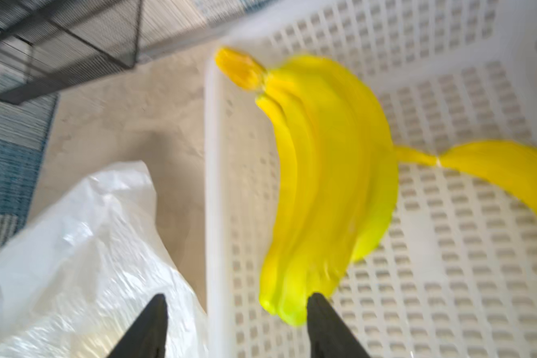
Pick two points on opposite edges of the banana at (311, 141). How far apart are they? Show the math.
Real size ≈ 16.0 cm
Opposite edges: (296, 57), (337, 285)
Size in pixels = √((337 − 296)² + (285 − 57)²) = 232 px
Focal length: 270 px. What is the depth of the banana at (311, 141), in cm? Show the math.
Distance = focal length × real size / size in pixels = 270 × 16.0 / 232 = 18.6 cm
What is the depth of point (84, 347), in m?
0.218
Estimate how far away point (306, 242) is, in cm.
15.9
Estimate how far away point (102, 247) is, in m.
0.258
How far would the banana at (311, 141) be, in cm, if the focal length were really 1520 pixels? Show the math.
Distance = focal length × real size / size in pixels = 1520 × 16.0 / 232 = 104.8 cm
